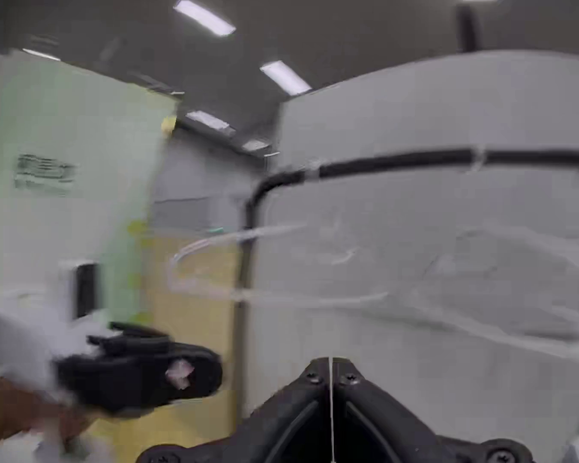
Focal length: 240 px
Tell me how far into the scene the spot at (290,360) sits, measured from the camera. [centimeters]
roughly 73.3cm
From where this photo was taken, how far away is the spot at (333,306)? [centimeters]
roughly 67.9cm
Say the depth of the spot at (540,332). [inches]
roughly 12.3in
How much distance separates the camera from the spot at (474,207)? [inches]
roughly 18.8in
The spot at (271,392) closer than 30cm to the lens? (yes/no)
no
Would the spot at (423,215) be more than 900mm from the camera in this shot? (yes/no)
no
